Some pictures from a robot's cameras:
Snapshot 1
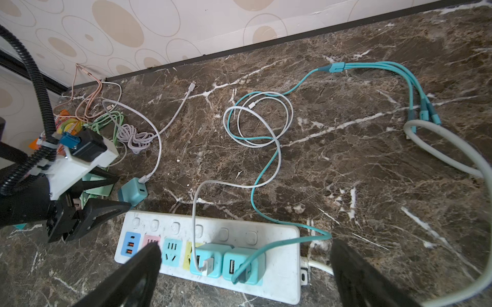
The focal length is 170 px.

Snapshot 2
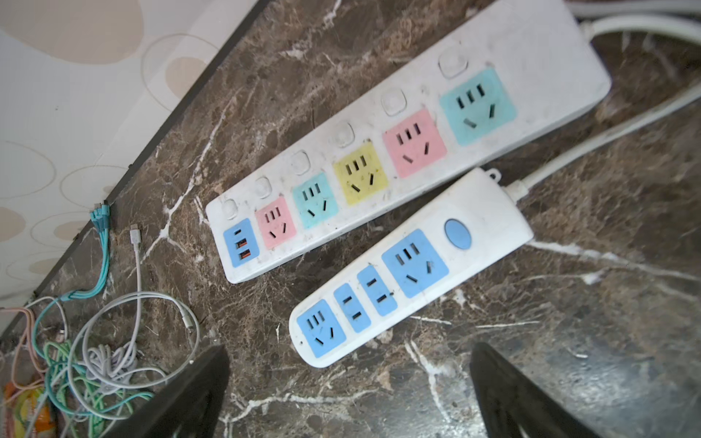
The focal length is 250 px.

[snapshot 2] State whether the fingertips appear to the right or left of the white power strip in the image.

Left.

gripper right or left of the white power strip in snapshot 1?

Right.

